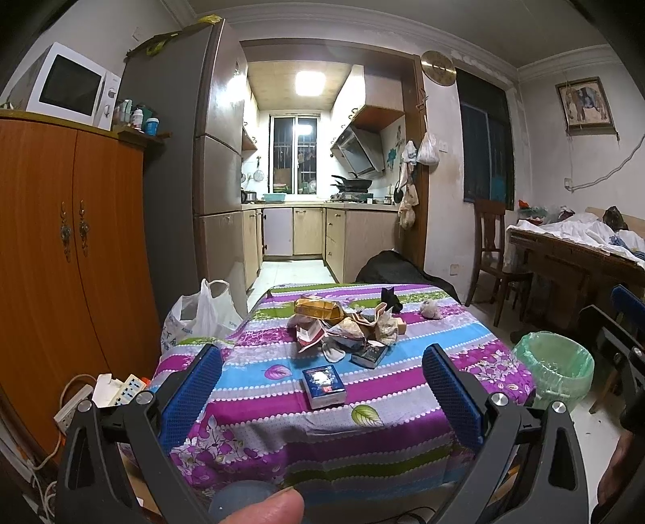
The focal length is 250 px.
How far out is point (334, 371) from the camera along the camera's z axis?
37.5 cm

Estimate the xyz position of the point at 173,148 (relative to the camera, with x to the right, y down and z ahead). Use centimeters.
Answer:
(-63.8, -54.6, 82.4)

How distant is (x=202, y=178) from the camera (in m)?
0.89

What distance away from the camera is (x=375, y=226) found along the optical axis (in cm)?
198.2

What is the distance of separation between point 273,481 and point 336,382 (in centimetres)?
19.9

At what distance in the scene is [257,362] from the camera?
427mm

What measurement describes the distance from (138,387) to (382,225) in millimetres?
1939

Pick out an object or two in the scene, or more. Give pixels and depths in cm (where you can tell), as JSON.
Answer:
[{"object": "cluttered wooden table", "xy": [581, 254]}, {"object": "crumpled paper ball", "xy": [431, 309], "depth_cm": 58.1}, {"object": "striped floral cloth", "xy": [403, 387], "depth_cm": 35.8}, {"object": "dark box", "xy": [369, 355], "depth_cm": 42.6}, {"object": "white plastic bag", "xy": [202, 315], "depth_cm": 77.1}, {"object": "green liner", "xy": [558, 369]}]

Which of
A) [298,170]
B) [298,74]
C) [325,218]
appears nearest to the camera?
[298,74]

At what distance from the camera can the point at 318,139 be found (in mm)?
3561

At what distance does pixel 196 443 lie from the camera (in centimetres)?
25.8

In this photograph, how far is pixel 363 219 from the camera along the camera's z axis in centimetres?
195.7

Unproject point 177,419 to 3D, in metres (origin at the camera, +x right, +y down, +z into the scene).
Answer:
(-0.052, 0.052, 0.067)

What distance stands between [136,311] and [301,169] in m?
3.49

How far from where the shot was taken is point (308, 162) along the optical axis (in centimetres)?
369.0

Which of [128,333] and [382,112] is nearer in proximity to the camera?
[128,333]

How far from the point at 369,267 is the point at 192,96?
1.57 m

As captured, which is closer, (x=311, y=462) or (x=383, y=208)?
(x=311, y=462)
